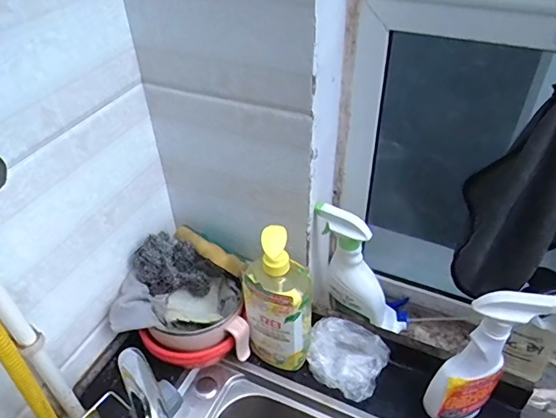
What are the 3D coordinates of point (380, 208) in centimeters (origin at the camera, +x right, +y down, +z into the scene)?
(21.0, -0.1, 93.7)

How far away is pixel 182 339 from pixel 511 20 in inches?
23.19

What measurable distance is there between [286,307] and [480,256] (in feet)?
0.906

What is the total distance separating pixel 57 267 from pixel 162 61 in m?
0.295

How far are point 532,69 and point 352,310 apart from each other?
42.9 centimetres

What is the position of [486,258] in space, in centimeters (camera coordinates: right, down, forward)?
(29.0, 6.9, 63.8)

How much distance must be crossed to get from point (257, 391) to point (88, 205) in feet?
1.243

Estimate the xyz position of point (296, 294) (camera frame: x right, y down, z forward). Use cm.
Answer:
(2.5, 11.5, 62.0)

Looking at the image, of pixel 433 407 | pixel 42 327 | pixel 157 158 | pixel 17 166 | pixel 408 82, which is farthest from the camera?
pixel 408 82

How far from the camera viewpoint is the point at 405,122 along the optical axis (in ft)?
3.793

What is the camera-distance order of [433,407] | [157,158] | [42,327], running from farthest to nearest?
[157,158]
[433,407]
[42,327]

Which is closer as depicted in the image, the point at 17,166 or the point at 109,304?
the point at 17,166

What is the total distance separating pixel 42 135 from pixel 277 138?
0.271 m

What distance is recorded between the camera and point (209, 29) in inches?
21.02

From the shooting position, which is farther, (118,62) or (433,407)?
(433,407)

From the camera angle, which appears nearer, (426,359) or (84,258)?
(84,258)

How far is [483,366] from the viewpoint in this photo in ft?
1.869

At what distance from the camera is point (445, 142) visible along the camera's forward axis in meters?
1.076

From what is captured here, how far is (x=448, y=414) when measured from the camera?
639mm

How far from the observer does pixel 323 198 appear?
0.751m

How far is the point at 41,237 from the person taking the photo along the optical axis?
1.784 feet

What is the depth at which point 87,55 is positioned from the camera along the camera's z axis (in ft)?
1.751

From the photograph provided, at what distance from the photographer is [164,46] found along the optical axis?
569 millimetres
